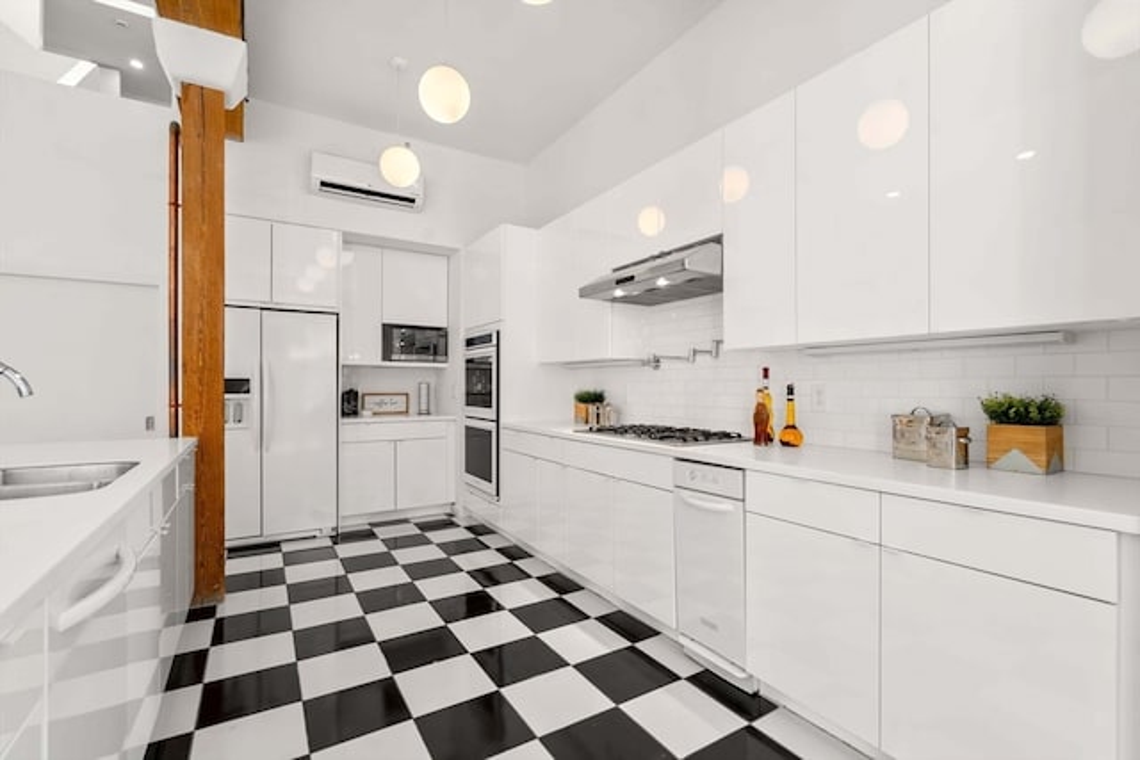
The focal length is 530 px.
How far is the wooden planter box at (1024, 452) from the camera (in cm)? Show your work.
Opposite edges: (985, 447), (1064, 450)
Real size ≈ 23.8 cm
Apparent size = √((1064 - 985)² + (450 - 447)²) = 79 px
Distance = focal length × real size / apparent size = 530 × 23.8 / 79 = 159.7 cm
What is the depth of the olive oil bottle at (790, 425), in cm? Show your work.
Opposite edges: (791, 383), (791, 447)
Real size ≈ 28.7 cm
Apparent size = 447 - 383 = 64 px
Distance = focal length × real size / apparent size = 530 × 28.7 / 64 = 237.7 cm
